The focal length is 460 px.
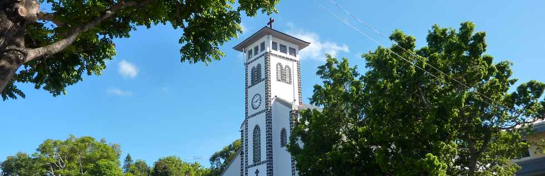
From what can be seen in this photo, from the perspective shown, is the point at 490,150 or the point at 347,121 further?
the point at 347,121

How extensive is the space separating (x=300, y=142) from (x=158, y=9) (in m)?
19.6

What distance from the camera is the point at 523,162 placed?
23.9m

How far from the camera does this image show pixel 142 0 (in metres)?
9.96

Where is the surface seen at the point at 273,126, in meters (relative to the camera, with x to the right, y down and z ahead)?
(0.06, 2.66, 31.94)

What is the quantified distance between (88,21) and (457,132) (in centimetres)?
1300

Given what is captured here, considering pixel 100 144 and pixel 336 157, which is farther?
pixel 100 144

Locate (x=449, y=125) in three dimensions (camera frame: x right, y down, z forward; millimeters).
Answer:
(6125, 1308, 15914)

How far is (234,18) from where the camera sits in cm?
1182

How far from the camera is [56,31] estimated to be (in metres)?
10.5

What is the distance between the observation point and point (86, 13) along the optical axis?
976cm

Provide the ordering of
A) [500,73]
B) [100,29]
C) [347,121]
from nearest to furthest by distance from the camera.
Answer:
[100,29] < [500,73] < [347,121]

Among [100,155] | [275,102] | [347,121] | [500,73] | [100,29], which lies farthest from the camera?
[100,155]

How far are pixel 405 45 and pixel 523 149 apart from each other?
567 cm

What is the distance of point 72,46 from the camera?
10641mm

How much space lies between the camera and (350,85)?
73.5 ft

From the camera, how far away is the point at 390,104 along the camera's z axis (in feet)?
55.7

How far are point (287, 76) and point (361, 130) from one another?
16.2 metres

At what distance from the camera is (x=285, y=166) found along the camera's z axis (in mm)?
29719

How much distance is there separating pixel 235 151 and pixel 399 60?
4087 cm

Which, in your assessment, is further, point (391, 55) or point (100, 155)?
point (100, 155)

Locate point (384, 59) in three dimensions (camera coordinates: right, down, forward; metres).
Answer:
(4.29, -1.11, 17.62)

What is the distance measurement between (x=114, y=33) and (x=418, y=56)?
10881 mm
